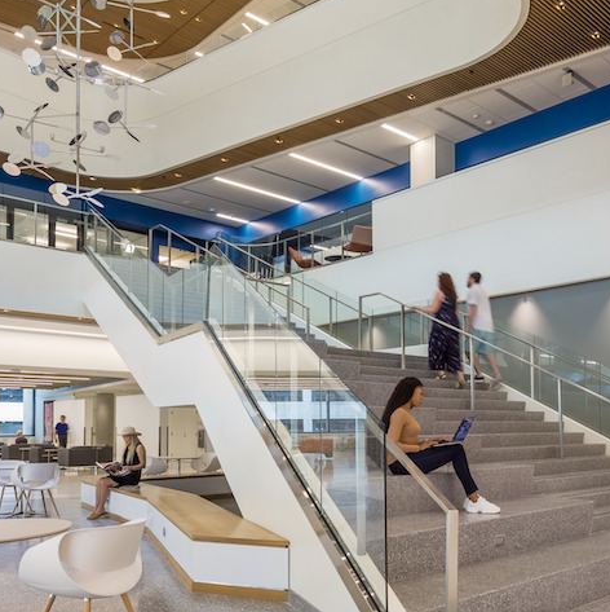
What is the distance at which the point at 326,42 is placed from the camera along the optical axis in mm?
15245

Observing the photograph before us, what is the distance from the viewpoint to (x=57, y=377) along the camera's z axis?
2349 cm

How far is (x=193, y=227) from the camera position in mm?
23766

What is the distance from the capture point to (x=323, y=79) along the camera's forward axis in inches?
595

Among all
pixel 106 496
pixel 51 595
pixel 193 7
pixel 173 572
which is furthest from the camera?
pixel 193 7

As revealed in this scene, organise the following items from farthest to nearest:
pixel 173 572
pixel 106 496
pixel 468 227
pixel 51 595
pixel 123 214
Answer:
pixel 123 214 > pixel 468 227 > pixel 106 496 > pixel 173 572 > pixel 51 595

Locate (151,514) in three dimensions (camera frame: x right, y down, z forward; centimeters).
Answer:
(-153, 204, 933)

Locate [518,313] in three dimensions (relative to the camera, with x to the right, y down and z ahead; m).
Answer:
(3.37, 0.08, 13.84)

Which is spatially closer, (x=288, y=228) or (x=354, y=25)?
(x=354, y=25)

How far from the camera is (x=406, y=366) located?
10009 millimetres

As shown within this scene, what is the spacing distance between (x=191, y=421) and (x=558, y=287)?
533 inches

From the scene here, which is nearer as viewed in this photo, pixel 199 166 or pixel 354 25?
pixel 354 25

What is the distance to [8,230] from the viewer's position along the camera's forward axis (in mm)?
15036

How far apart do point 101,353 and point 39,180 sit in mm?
4167

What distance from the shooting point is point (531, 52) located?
12.1 meters

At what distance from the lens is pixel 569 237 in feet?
42.1

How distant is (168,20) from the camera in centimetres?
1806

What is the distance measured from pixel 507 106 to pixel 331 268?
5038 millimetres

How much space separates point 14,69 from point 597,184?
11496 millimetres

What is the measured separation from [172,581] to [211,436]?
4.38 feet

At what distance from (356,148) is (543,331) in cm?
639

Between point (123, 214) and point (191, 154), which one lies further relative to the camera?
point (123, 214)

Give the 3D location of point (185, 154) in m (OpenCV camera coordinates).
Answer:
(-2.50, -3.22, 18.26)
